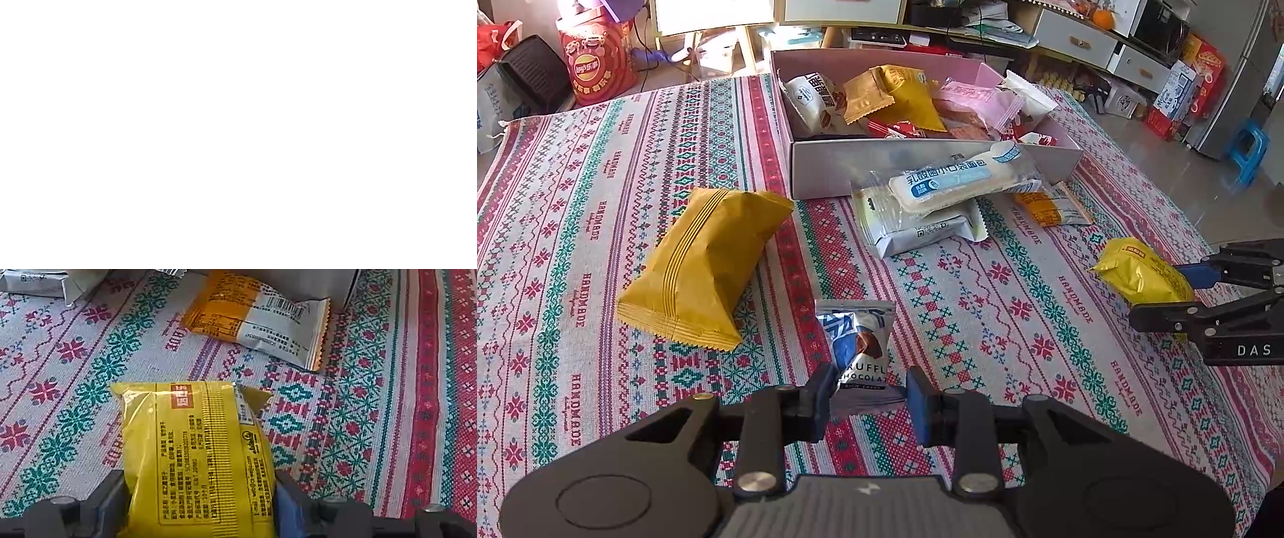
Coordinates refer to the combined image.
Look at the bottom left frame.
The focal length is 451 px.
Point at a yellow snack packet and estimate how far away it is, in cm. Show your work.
Location: (202, 468)
Endpoints: (125, 479), (275, 476)
Span in pixels = √((275 − 125)² + (479 − 476)²) = 150 px
Real span ≈ 4.4 cm
Depth = focal length × real span ÷ span in pixels = 451 × 4.4 ÷ 150 = 13.2 cm
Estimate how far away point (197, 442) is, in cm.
13.3
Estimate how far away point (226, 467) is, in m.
0.129
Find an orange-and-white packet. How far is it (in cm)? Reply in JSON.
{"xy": [262, 317], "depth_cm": 23.1}
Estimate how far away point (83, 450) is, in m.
0.197
